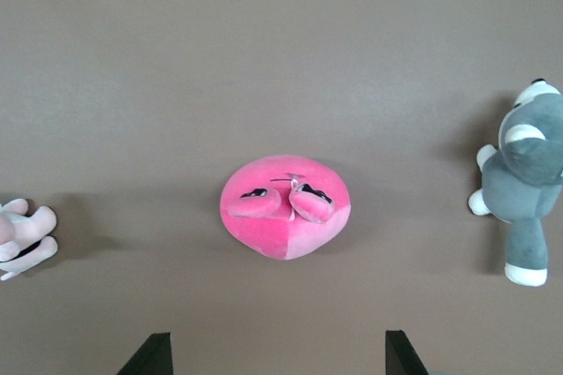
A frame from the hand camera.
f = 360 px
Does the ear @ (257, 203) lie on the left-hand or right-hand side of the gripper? Left
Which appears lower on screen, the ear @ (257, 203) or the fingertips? The fingertips
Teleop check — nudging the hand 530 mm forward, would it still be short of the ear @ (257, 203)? No
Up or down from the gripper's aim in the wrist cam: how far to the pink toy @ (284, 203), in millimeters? Up 28 mm
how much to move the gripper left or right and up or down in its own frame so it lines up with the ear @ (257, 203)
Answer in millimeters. Left 37 mm, up 33 mm
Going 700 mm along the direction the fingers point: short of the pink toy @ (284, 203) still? No
